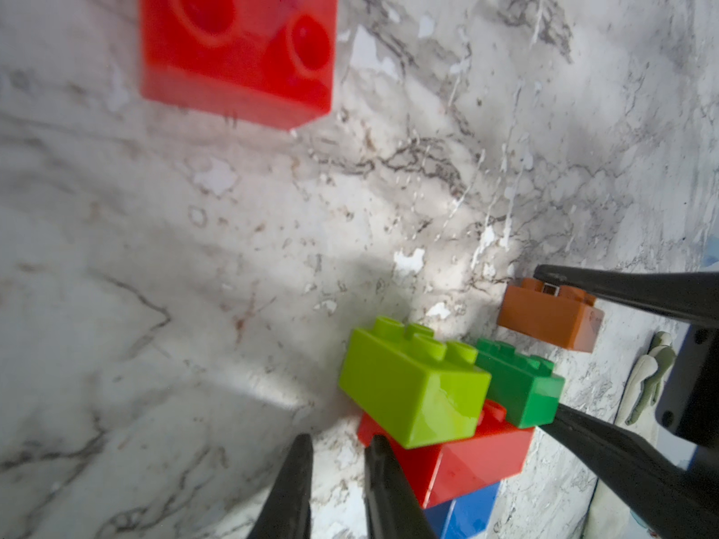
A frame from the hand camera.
Query: The spot at (78, 492) is it farther from camera than the spot at (420, 154)? Answer yes or no.
Result: No.
Query: dist the spot at (420, 154) to the spot at (494, 117)?
Result: 4.2 centimetres.
Query: camera to the spot at (187, 313) longer than camera to the spot at (599, 433)? Answer yes or no.
Result: No.
Query: i need the depth for the spot at (584, 35)
Result: 15.3 centimetres.
Query: Which object has the greater depth, the spot at (494, 117) or the spot at (595, 28)?
Result: The spot at (595, 28).
